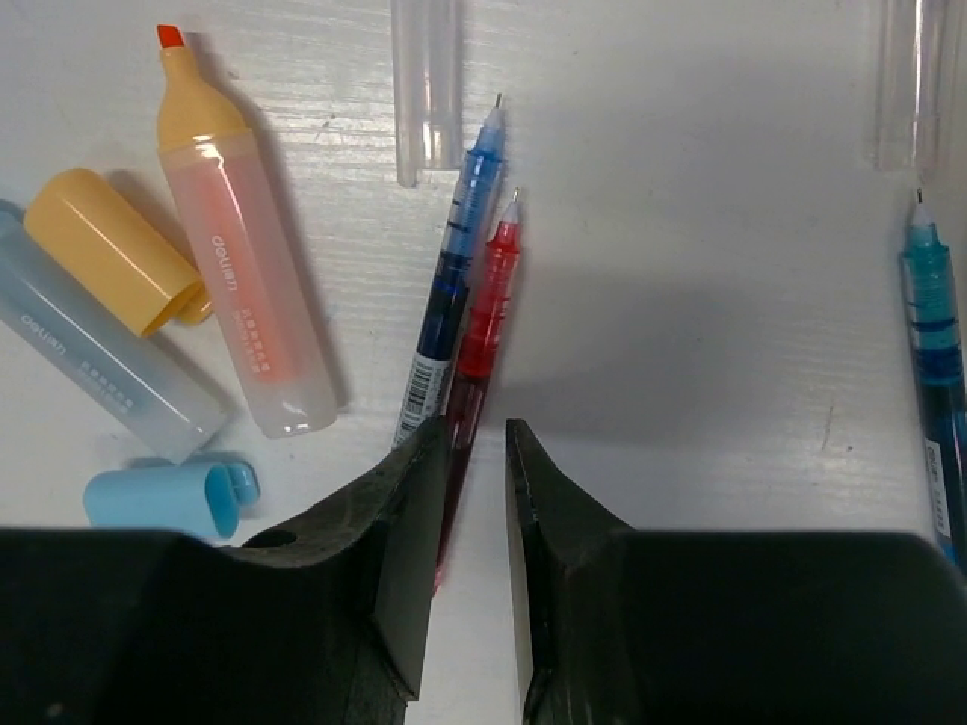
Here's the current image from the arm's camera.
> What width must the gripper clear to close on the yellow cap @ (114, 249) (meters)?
Roughly 0.023 m.
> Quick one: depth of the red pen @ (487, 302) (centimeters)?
15.2 cm, roughly.
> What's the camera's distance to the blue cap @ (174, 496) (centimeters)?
Approximately 16.5 cm.
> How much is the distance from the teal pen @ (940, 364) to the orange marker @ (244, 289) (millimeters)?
Straight line: 174 mm.
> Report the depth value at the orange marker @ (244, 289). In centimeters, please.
The orange marker @ (244, 289) sits about 14.8 cm away.
